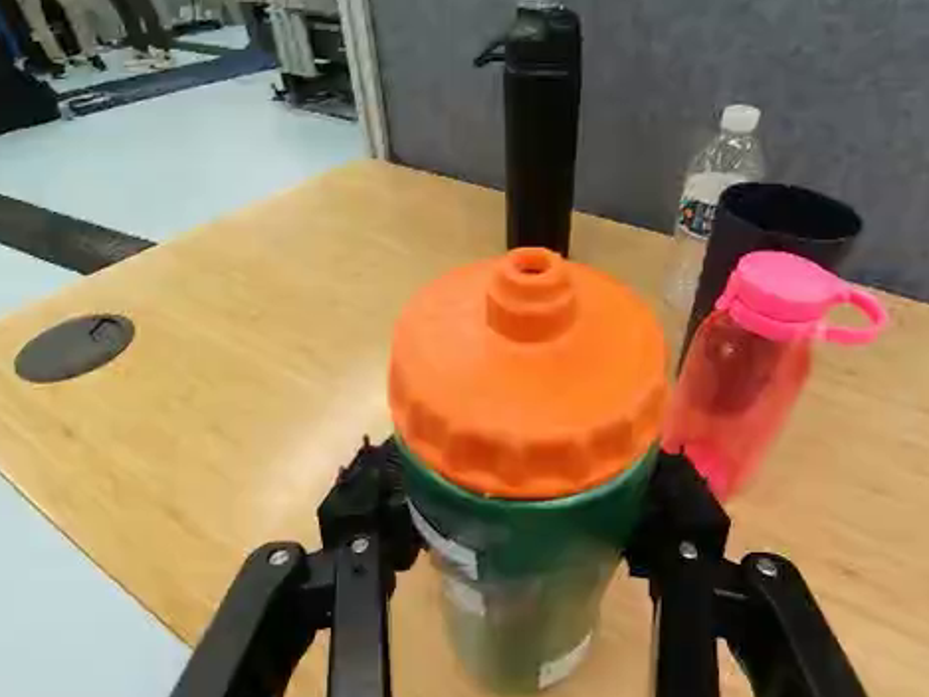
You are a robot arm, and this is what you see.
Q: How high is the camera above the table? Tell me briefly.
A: The camera is at 29.9 cm.
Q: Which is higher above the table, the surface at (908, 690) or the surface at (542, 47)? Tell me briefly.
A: It's the surface at (542, 47).
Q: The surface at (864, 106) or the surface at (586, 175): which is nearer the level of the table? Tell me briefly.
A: It's the surface at (586, 175).
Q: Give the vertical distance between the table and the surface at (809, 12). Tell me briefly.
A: Its height is 24.5 cm.
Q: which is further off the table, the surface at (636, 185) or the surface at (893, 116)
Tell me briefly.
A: The surface at (893, 116) is higher.
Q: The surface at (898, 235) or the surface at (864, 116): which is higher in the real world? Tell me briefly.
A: The surface at (864, 116) is higher.
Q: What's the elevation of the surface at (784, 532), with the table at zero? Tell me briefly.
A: It's 0.0 cm up.
